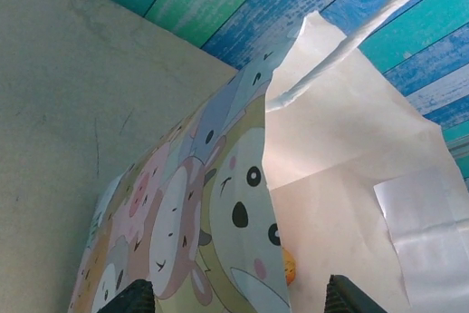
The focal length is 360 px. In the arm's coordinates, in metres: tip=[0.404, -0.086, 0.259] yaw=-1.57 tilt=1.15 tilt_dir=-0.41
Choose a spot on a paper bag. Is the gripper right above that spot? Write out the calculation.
Paper bag: at (185, 222)
Spot straight below the gripper: (240, 295)
Gap right in the picture ≈ -0.004 m
Gap up in the picture ≈ 0.028 m
Picture right, in the arm's axes = (cos(yaw), sin(yaw)) = (cos(-1.57), sin(-1.57)) = (0.001, -1.000)
Picture up, in the arm's axes = (-sin(yaw), cos(yaw)) = (1.000, 0.001)
Move = gap right × picture right + gap up × picture up = -0.004 × (0.001, -1.000) + 0.028 × (1.000, 0.001) = (0.028, 0.004) m
Target = tip + move = (0.404, -0.086) + (0.028, 0.004) = (0.432, -0.082) m
Length of the move = √(0.028² + 0.004²) = 0.028 m
Lined up (within 0.02 m)? 0.028 ≥ 0.02, so no
